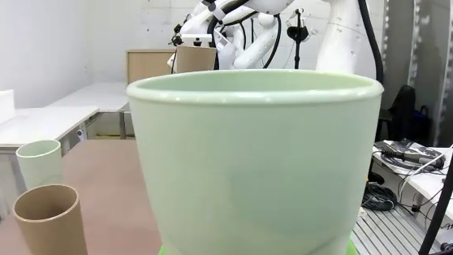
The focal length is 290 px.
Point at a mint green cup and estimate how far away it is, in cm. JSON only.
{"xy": [255, 155], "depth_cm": 6.1}
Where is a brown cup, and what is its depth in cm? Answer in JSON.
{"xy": [62, 240], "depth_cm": 28.3}
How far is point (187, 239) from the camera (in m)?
0.08
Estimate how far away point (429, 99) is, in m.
2.71
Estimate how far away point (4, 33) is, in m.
1.44
